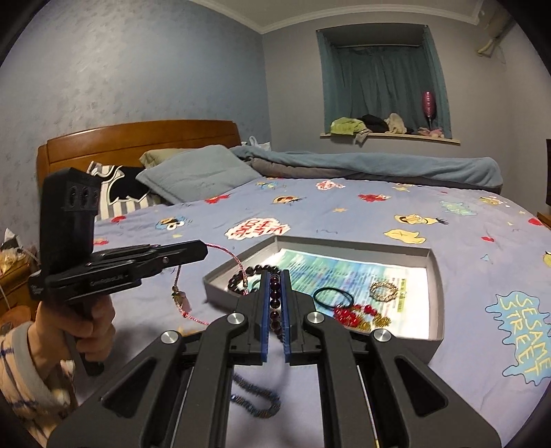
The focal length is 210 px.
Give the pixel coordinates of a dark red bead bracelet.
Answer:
[274, 296]

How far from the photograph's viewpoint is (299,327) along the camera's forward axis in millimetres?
79

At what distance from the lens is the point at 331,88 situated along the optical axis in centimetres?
205.0

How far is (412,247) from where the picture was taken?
277 millimetres

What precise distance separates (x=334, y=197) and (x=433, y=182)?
24.79 inches

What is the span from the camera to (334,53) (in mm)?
2060

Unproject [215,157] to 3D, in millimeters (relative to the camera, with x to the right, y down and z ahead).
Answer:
(-365, -439, 1272)

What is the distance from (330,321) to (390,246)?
0.277 meters

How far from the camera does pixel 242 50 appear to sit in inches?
71.83

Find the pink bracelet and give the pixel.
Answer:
[238,260]

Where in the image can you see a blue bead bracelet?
[255,401]

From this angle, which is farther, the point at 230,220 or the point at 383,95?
the point at 383,95

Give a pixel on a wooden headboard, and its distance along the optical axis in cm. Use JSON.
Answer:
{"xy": [138, 138], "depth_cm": 110.2}

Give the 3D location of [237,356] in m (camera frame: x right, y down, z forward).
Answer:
(-0.013, 0.048, 0.066)

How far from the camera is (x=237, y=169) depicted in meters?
1.310

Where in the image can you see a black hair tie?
[332, 298]

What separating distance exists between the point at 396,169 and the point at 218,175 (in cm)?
99.7

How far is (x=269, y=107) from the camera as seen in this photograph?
241.8 cm

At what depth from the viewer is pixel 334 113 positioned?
86.18 inches

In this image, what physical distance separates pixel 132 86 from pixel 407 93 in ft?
9.971

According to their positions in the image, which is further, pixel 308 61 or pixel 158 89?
pixel 308 61

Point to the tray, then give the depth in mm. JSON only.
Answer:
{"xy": [436, 276], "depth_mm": 207}

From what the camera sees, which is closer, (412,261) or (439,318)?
(439,318)
